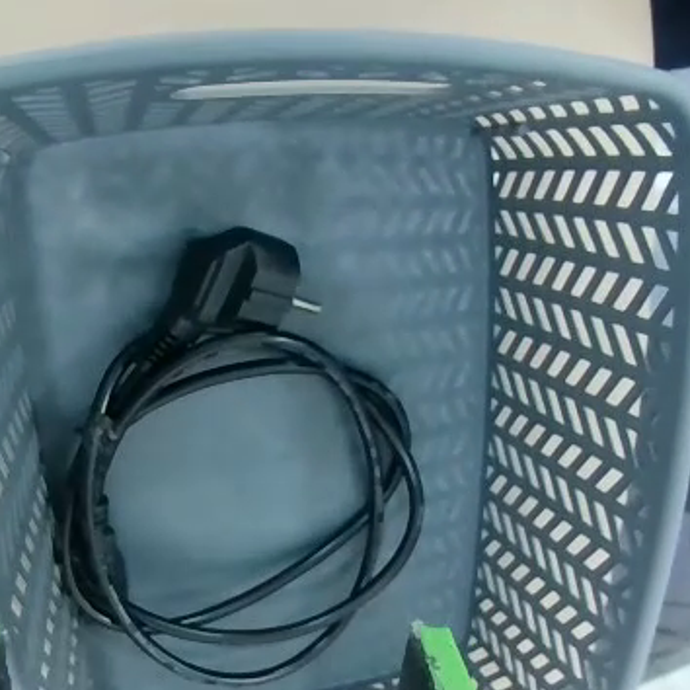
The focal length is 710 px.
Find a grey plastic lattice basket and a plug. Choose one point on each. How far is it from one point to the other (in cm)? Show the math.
Grey plastic lattice basket: pixel (492, 205), depth ≈ 28.3 cm
Plug: pixel (236, 277), depth ≈ 24.3 cm
Gap across the image ≈ 11.7 cm
Depth gap = 28.3 − 24.3 = 4.0 cm
Total distance = √(gap across the image² + depth gap²) = √(11.7² + 4.0²) = 12.4 cm
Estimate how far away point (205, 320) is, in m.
0.25
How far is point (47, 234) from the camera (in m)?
0.25
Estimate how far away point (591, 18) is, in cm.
26.6
